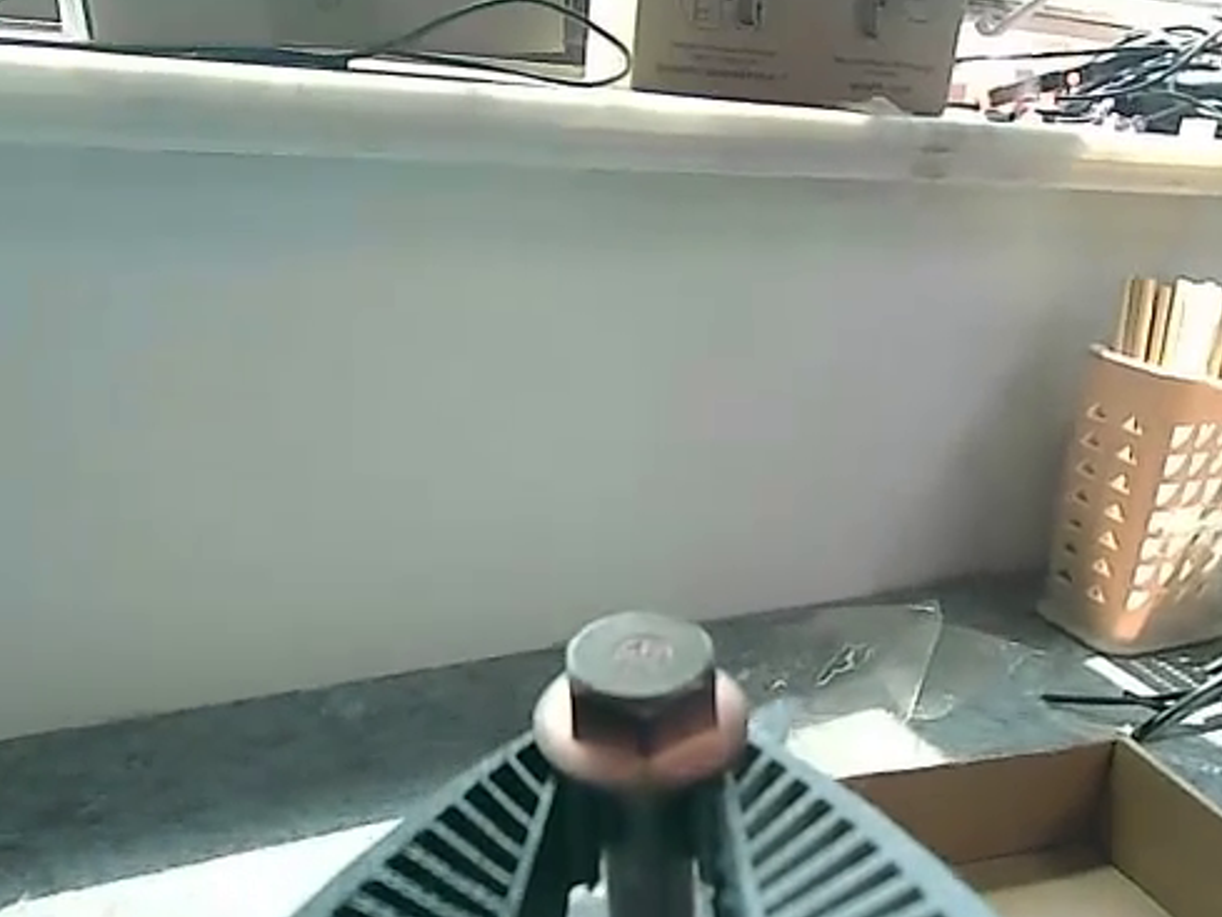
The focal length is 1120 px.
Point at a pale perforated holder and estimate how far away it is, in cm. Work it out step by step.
Location: (1163, 441)
Endpoints: (1133, 654), (1177, 375)
Apparent size = √((1177 − 1133)² + (654 − 375)²) = 282 px
Real size ≈ 15.5 cm
Depth = focal length × real size / apparent size = 1120 × 15.5 / 282 = 61.6 cm
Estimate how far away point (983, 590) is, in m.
0.694
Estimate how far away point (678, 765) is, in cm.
12.3
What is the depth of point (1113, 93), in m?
0.698
